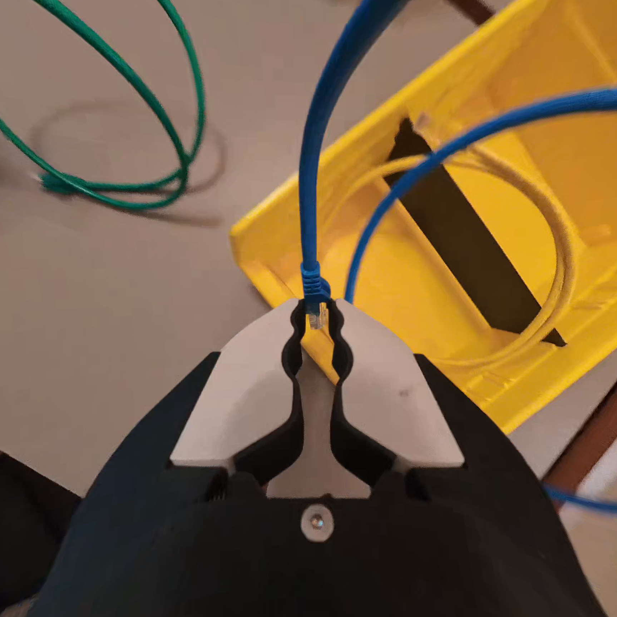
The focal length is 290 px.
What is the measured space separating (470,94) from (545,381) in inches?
9.79

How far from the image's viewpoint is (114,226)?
10.68 inches

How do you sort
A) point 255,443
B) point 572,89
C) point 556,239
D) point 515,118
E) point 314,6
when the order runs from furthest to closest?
point 314,6 → point 572,89 → point 556,239 → point 515,118 → point 255,443

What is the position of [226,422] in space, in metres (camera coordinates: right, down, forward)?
(-0.020, 0.029, 0.071)

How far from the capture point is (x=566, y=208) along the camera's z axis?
0.913ft

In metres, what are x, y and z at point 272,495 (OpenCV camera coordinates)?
(-0.036, 0.189, 0.282)

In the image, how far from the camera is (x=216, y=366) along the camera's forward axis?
8.9 cm

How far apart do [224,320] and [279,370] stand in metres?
0.203

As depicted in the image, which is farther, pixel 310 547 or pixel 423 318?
pixel 423 318

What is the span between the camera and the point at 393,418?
0.234 ft

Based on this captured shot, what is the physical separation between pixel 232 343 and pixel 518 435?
333 mm

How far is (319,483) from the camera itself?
11.16 inches

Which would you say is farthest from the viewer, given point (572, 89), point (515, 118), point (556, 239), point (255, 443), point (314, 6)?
point (314, 6)

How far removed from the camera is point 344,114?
27.6 cm

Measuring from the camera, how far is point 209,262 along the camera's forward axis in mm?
275

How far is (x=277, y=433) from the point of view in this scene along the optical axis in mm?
68

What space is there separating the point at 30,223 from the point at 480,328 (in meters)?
0.429

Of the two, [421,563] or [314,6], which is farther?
[314,6]

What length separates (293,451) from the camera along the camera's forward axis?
7.3 centimetres

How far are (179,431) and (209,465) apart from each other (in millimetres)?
13

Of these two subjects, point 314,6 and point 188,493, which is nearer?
point 188,493

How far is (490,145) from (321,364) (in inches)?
10.32

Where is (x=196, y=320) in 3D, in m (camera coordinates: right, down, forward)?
(-0.106, 0.013, 0.276)
